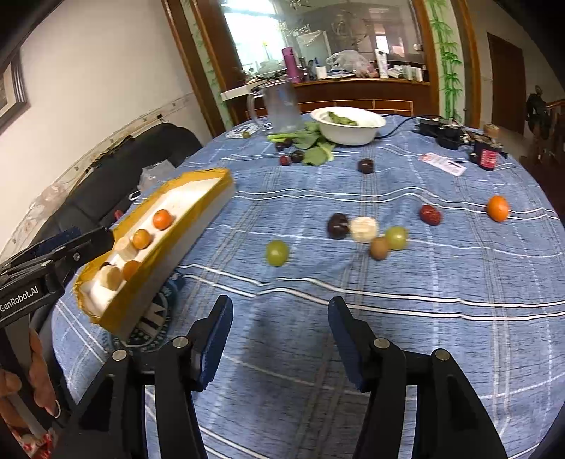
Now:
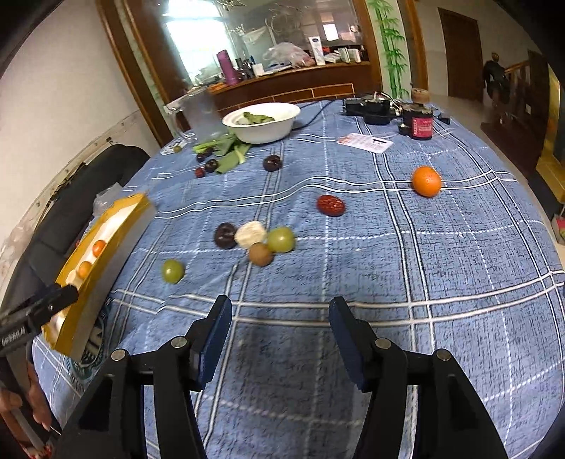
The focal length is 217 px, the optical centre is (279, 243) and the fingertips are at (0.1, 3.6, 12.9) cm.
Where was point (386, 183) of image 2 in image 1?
[467, 204]
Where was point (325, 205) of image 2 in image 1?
[428, 214]
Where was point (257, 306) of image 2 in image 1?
[379, 296]
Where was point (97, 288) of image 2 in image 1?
[165, 262]
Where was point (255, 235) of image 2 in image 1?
[372, 230]
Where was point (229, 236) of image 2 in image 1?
[345, 227]
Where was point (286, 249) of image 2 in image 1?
[399, 247]
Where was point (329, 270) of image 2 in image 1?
[438, 270]
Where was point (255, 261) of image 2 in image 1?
[375, 254]
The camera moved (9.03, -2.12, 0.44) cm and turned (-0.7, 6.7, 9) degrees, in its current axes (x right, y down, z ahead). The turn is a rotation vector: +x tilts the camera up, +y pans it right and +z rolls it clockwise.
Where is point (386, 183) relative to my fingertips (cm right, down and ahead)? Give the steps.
Same point in image 1: (467, 204)
Lens distortion: too large to triangulate
Depth by eye: about 23.2 cm
Right of the camera: about 13.0 cm
Down from the camera: about -7.3 cm
From the fingertips = (right, down, depth) - fingertips = (13.0, -7.3, 23.2) - (0.1, 3.6, 12.9) = (12.9, -10.9, 10.3) cm
Would the fingertips close on that exact spot? no
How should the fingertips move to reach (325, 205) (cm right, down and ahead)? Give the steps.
Same point in image 1: (428, 214)
Lens distortion: too large to triangulate
Depth by eye: about 21.6 cm
Right of the camera: about 4.7 cm
Down from the camera: about -3.9 cm
From the fingertips = (right, down, depth) - fingertips = (4.7, -3.9, 21.6) - (0.1, 3.6, 12.9) = (4.6, -7.5, 8.7) cm
Would the fingertips close on that exact spot? no
